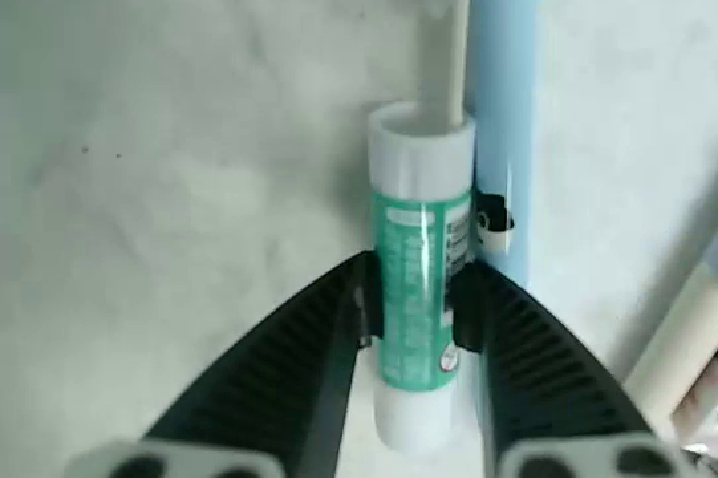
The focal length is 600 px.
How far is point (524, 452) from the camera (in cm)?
8.0
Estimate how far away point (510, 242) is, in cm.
14.0
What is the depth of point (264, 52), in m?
0.123
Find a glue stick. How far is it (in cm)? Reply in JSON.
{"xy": [420, 163], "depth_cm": 12.2}
